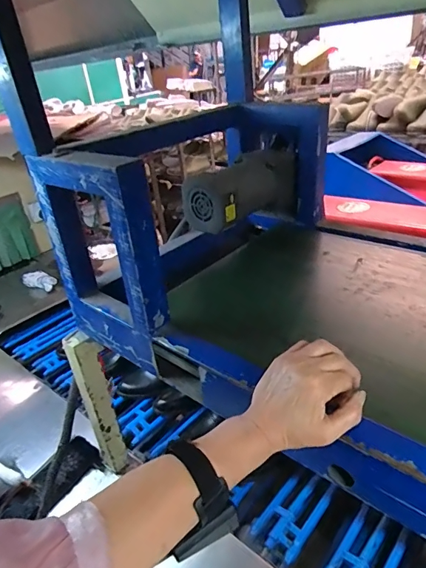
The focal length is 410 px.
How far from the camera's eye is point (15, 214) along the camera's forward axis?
170.7cm

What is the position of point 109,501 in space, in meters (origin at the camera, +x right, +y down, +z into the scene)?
(-0.081, 0.170, 0.322)

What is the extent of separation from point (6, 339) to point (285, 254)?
3.448 ft

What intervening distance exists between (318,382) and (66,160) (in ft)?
1.356

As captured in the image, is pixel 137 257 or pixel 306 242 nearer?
pixel 137 257

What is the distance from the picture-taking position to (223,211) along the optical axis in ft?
2.365

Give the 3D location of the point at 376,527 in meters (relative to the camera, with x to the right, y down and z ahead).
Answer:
(0.295, 0.441, 0.744)

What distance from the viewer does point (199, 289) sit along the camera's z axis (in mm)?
697

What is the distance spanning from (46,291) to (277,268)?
1055 millimetres

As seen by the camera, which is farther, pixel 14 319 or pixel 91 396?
pixel 14 319

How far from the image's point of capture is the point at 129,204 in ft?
1.607

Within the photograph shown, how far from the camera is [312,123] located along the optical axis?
75.0 cm

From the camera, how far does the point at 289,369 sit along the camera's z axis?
16.44 inches

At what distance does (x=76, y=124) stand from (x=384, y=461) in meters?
1.651

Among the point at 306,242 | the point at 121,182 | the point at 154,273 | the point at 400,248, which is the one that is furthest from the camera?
the point at 306,242

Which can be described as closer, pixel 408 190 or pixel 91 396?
pixel 91 396

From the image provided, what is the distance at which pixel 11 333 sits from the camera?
1.391m

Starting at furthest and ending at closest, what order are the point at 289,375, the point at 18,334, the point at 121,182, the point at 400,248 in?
1. the point at 18,334
2. the point at 400,248
3. the point at 121,182
4. the point at 289,375

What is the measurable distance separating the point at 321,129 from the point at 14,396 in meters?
1.379

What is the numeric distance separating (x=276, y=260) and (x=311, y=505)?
0.478 m

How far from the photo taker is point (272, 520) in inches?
30.39

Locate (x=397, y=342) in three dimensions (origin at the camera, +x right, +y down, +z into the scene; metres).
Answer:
(0.233, 0.073, 0.519)

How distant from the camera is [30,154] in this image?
0.571 meters
